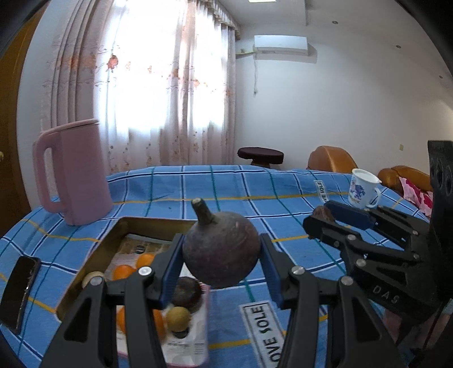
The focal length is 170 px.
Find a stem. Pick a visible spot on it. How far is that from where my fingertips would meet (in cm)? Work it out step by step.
Where the fingertips would meet: at (221, 238), depth ≈ 13.1 cm
Stem: at (204, 212), depth ≈ 9.4 cm
Ahead = object depth - fingertip depth = 9.4 - 13.1 = -3.7 cm
Right of the fingertips ≈ -0.9 cm
Down from the fingertips ≈ -2.5 cm
Total distance = sqrt(ahead^2 + right^2 + down^2) = sqrt((-3.7)^2 + (-0.9)^2 + (-2.5)^2) = 4.6 cm
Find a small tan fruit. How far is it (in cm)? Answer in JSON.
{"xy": [177, 318], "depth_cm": 12.8}
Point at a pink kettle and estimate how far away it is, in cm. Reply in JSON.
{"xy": [74, 173], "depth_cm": 24.7}
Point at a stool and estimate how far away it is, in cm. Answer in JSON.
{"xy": [260, 156], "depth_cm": 204.6}
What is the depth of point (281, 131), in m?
2.34
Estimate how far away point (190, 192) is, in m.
0.41
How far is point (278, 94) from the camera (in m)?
2.15
